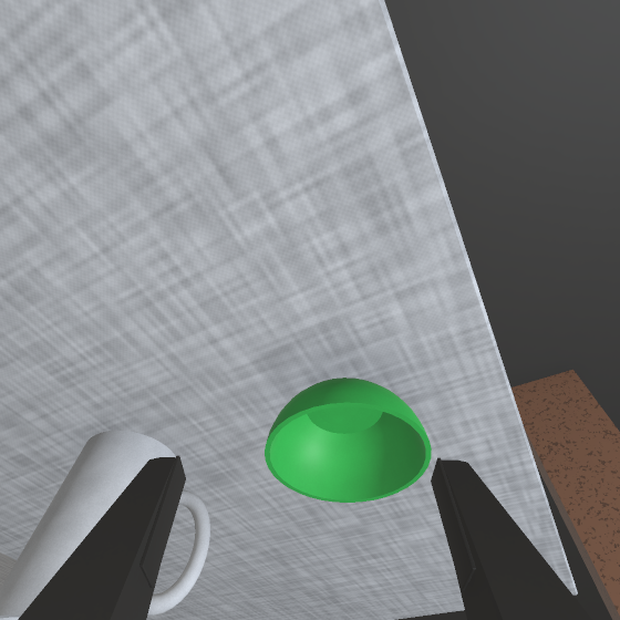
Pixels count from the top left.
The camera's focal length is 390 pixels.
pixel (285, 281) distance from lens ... 8 inches.
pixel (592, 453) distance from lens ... 46 inches.
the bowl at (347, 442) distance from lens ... 10 inches.
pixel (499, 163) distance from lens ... 40 inches.
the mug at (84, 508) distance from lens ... 9 inches.
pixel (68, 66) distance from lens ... 6 inches.
